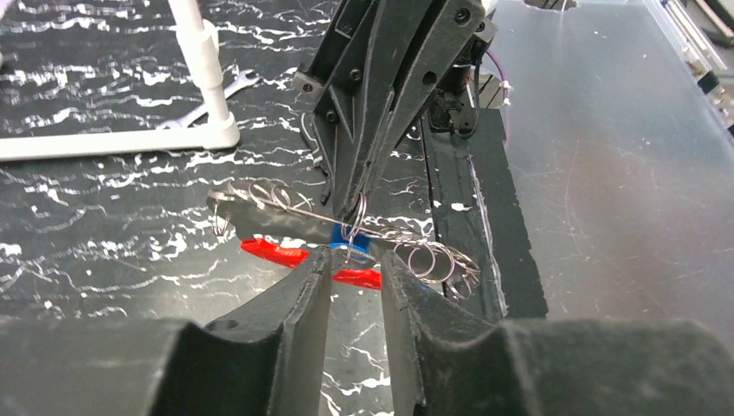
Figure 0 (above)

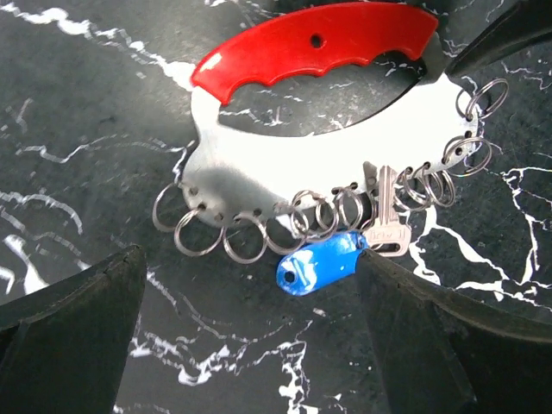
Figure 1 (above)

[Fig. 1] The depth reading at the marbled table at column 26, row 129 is 16 cm.
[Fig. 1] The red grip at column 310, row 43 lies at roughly 17 cm from the camera.
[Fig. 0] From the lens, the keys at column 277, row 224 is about 20 cm away.
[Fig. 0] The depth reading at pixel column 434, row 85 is 19 cm.
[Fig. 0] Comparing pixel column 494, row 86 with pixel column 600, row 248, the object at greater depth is pixel column 494, row 86.
